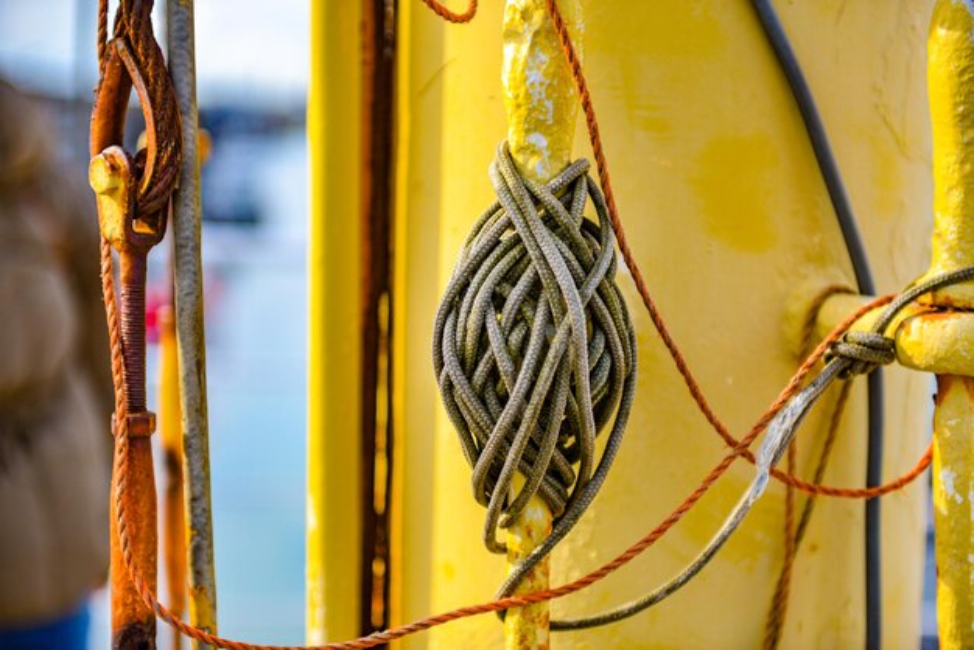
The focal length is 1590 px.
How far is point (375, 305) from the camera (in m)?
1.554
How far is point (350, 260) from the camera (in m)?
1.545
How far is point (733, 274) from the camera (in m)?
1.447
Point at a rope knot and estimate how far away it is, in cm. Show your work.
Pixel: (534, 342)
Opposite edges: (503, 551), (506, 146)
Size in pixels = √((506 - 503)² + (551 - 146)²) = 405 px
True size ≈ 29.0 cm
Distance = focal length · true size / size in pixels = 1590 · 29.0 / 405 = 113.9 cm
